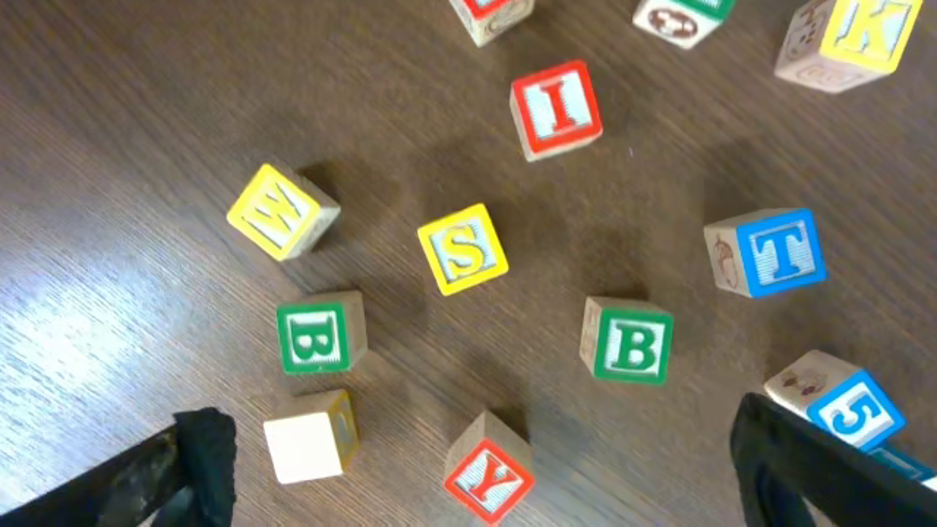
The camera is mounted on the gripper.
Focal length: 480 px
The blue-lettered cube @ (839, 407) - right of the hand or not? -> yes
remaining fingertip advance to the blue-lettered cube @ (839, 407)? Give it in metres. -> 0.080 m
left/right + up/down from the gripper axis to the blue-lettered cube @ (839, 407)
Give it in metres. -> right: 0.155 m; down: 0.068 m
